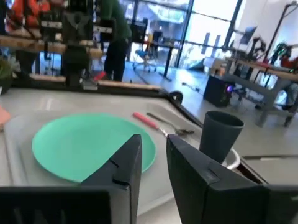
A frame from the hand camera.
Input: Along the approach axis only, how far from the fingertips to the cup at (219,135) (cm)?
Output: 26 centimetres ahead.
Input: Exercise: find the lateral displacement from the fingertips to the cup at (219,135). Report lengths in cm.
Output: For the cup at (219,135): 15 centimetres right.
